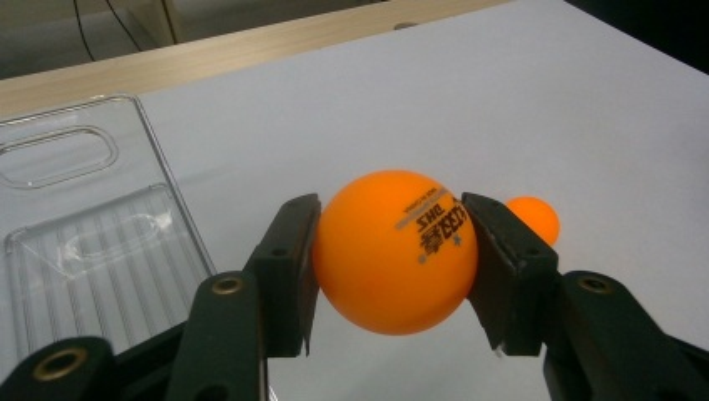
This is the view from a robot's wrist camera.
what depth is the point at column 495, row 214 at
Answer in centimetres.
7.9 cm
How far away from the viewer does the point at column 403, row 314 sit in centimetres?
6.9 cm
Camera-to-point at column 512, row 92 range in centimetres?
37.0 cm
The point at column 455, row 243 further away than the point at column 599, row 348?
yes
